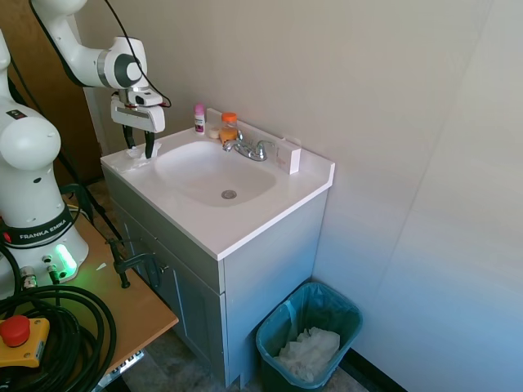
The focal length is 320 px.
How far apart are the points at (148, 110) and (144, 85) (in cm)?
8.0
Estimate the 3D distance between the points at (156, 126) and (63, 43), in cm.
29.2
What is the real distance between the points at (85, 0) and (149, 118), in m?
0.340
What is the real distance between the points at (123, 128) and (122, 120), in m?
0.033
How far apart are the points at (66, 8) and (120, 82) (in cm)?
20.2
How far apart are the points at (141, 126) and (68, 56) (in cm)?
25.4
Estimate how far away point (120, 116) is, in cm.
101.2
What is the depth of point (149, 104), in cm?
92.4
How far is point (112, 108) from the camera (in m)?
1.016
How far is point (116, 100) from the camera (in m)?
0.995
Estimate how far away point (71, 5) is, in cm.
64.8
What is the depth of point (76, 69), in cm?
82.3
